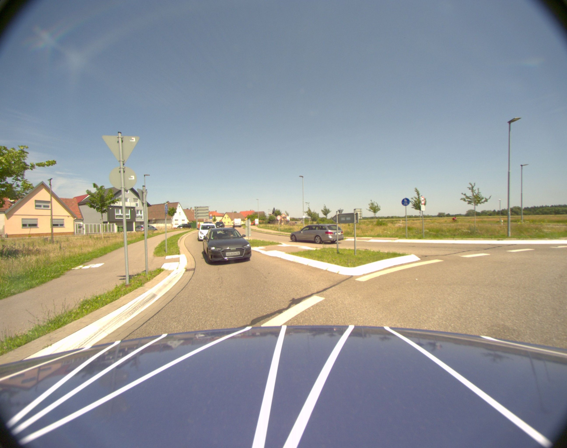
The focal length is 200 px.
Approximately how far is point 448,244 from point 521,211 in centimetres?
2438

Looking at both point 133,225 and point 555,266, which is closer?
point 555,266

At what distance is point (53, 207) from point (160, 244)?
29.4m

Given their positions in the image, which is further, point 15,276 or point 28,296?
point 15,276

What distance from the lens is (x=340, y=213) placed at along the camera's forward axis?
60.9ft

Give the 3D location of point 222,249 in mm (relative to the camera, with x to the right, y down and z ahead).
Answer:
(-2473, 916, 7937)

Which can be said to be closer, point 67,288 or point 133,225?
point 67,288

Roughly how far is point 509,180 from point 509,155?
1.78 metres

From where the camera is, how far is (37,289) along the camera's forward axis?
5922mm

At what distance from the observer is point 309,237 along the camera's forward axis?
50.1 feet

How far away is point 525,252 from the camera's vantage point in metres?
8.84

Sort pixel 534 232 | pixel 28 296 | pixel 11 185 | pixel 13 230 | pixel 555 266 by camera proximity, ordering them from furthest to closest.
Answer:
pixel 13 230 → pixel 534 232 → pixel 11 185 → pixel 555 266 → pixel 28 296

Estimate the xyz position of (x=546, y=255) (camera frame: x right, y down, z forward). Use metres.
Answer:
(10.45, 1.16, 7.95)

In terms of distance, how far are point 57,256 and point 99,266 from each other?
304 cm

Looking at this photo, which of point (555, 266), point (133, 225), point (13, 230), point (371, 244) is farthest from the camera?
point (133, 225)

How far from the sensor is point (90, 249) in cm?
1318

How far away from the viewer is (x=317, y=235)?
48.4 ft

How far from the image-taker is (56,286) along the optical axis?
6.25 metres

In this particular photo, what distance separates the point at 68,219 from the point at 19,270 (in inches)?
1429

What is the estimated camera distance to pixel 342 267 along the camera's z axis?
6.58m

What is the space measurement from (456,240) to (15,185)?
923 inches

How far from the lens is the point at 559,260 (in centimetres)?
708

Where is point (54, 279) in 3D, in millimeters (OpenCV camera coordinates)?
(-7945, 1832, 6871)
